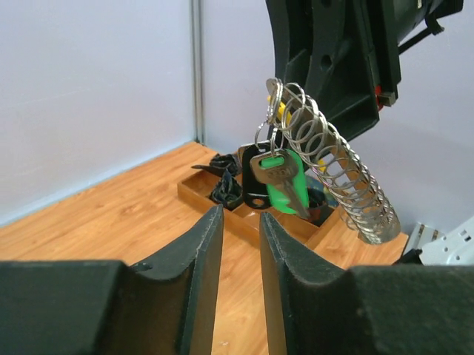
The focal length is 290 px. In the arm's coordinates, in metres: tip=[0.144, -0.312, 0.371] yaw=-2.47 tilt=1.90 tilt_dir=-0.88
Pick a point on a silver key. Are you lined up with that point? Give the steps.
Silver key: pixel (275, 178)
Spot straight below the gripper: below the picture
Gap right in the picture ≈ 0.018 m
Gap up in the picture ≈ 0.014 m
Picture right, in the arm's axes = (cos(yaw), sin(yaw)) = (cos(-2.47), sin(-2.47)) = (-0.783, -0.622)
Picture up, in the arm's axes = (-sin(yaw), cos(yaw)) = (0.622, -0.783)
Move = gap right * picture right + gap up * picture up = 0.018 * (-0.783, -0.622) + 0.014 * (0.622, -0.783) = (-0.005, -0.022) m
Goal = tip + move = (0.144, -0.312) + (-0.005, -0.022) = (0.139, -0.334) m
Length of the move = sqrt((-0.005)^2 + (-0.022)^2) = 0.023 m
Lined up (within 0.02 m)? 0.023 >= 0.02, so no
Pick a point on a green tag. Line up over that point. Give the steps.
Green tag: pixel (299, 177)
Spot straight below the gripper: below the picture
Gap right in the picture ≈ 0.030 m
Gap up in the picture ≈ 0.013 m
Picture right, in the arm's axes = (cos(yaw), sin(yaw)) = (cos(-2.47), sin(-2.47)) = (-0.783, -0.622)
Picture up, in the arm's axes = (-sin(yaw), cos(yaw)) = (0.622, -0.783)
Move = gap right * picture right + gap up * picture up = 0.030 * (-0.783, -0.622) + 0.013 * (0.622, -0.783) = (-0.015, -0.029) m
Goal = tip + move = (0.144, -0.312) + (-0.015, -0.029) = (0.129, -0.341) m
Length of the move = sqrt((-0.015)^2 + (-0.029)^2) = 0.033 m
Lined up before the move (within 0.02 m)? 0.033 >= 0.02, so no
